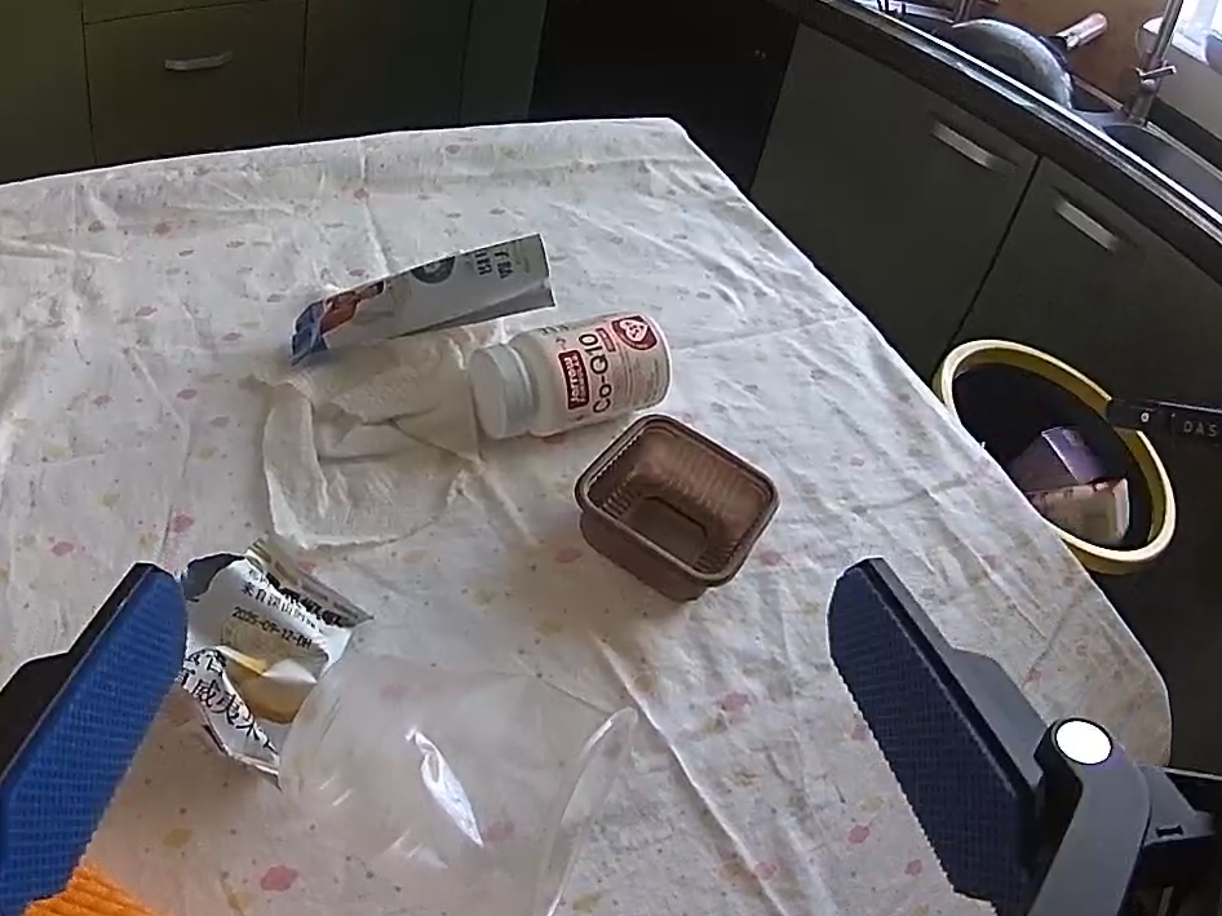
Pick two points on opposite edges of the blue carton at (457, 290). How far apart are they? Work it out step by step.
Actual size ≈ 12.2 cm
Edge pixels: (295, 329), (549, 269)
Size in the image = √((549 − 295)² + (329 − 269)²) = 261 px
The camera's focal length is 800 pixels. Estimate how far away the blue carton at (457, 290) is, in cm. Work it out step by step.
Depth = focal length × actual size / size in the image = 800 × 12.2 / 261 = 37.4 cm
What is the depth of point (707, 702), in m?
0.262
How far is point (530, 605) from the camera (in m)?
0.287
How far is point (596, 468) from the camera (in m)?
0.309
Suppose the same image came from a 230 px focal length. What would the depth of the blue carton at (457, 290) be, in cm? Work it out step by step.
Depth = focal length × actual size / size in the image = 230 × 12.2 / 261 = 10.8 cm
